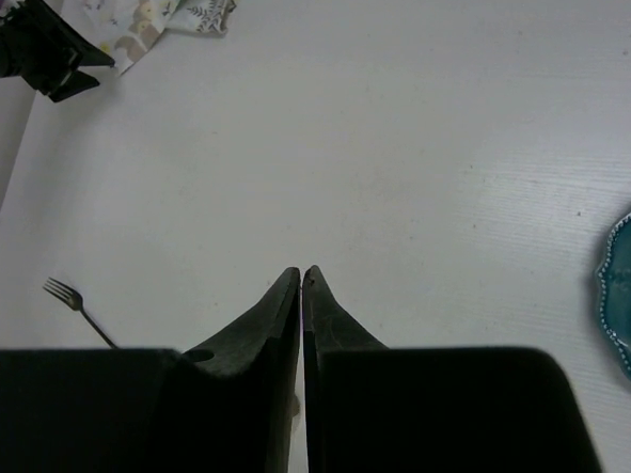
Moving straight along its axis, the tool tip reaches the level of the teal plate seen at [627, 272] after 9.6cm.
